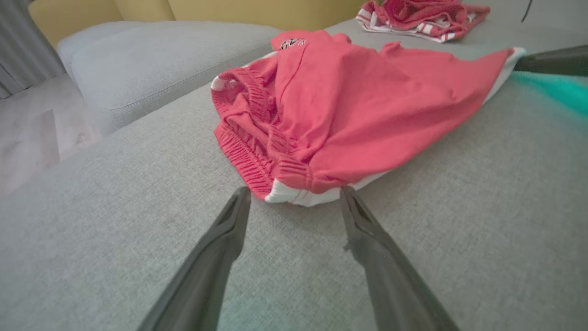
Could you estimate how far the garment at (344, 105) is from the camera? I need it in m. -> ~0.153 metres
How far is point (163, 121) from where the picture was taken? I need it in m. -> ~0.257 metres
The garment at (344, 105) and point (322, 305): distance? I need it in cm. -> ~12.0 centimetres
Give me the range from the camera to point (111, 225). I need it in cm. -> ~15.1 centimetres
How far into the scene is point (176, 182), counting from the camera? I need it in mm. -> ~170 millimetres
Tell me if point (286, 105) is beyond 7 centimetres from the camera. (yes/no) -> Yes
